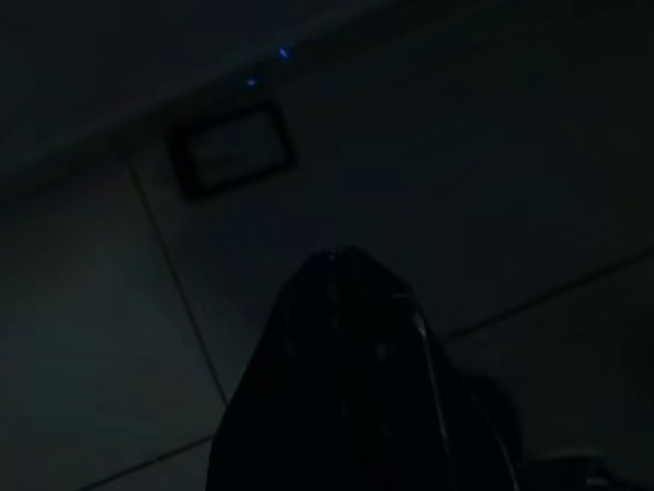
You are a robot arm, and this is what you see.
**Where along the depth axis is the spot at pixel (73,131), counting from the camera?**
Roughly 55.3 cm.

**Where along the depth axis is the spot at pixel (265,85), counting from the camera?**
Roughly 64.6 cm.

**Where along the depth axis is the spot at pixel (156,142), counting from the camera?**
Roughly 66.1 cm.

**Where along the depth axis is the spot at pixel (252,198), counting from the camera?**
Roughly 66.2 cm.

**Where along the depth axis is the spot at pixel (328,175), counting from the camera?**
Roughly 66.2 cm.

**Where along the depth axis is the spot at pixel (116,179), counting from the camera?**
Roughly 66.3 cm.

